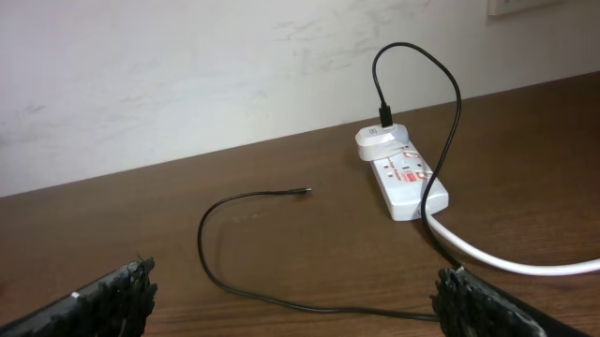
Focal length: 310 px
Input: Which lies at the greater depth: point 477,189 or point 24,64?
Output: point 24,64
Input: Camera-to-point 390,42 range in inches?
Output: 21.1
Input: what depth is point 71,37 at
Give it in inches.
Output: 21.2
Input: Point 330,103 and point 327,241: which one is nearer to the camera?
Output: point 327,241
Input: Give me the range from the camera to point 225,269. Give it in inches.
Output: 13.5
